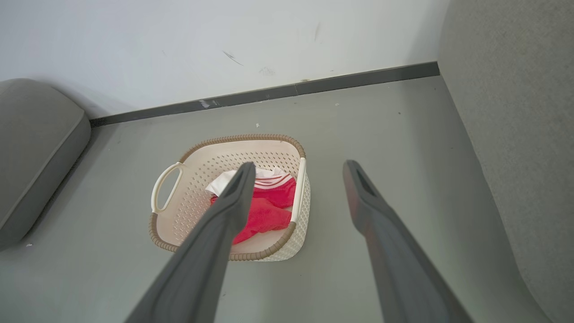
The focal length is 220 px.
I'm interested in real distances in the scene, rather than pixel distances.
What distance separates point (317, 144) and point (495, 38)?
14.99 inches

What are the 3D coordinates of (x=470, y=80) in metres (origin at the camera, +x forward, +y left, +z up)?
(0.327, -0.278, 0.118)

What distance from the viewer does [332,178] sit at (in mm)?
513

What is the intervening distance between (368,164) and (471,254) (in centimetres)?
24.2

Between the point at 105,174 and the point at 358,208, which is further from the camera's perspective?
the point at 105,174

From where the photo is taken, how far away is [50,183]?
722mm

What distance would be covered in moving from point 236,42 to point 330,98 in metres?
0.302

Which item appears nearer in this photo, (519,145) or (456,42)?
(519,145)

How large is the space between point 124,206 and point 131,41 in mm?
484

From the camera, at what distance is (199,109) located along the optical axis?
81.9 cm

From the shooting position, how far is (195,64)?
0.655 meters

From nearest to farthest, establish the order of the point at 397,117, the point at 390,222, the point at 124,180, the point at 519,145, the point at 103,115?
the point at 390,222 < the point at 519,145 < the point at 397,117 < the point at 124,180 < the point at 103,115

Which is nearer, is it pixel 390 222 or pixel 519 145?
pixel 390 222

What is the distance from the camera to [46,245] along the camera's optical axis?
65.2 cm

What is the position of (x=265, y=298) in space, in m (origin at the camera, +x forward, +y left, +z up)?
(0.412, 0.042, -0.265)

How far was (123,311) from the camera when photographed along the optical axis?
0.472 metres

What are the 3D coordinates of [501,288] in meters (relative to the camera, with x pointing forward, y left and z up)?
(0.322, -0.330, -0.202)

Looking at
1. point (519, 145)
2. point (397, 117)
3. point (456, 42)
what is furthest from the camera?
point (397, 117)

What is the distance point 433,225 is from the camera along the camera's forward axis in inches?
15.72

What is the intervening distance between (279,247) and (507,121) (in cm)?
32.6

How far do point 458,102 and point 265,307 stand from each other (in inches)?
19.94

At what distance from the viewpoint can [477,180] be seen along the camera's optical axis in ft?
1.366

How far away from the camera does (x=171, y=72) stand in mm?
687
